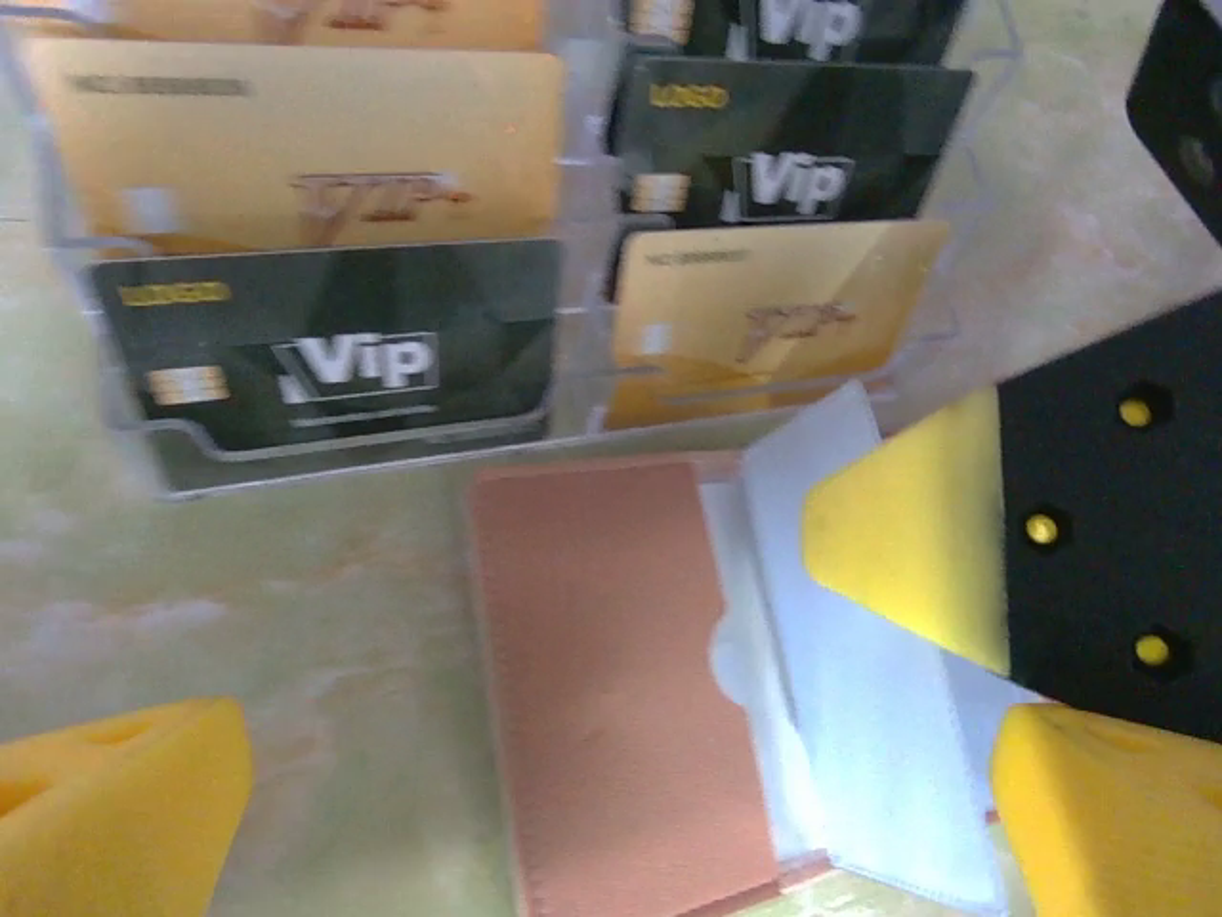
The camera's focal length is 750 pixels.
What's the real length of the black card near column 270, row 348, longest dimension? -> 8.3 cm
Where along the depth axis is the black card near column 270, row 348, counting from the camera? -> 14.7 cm
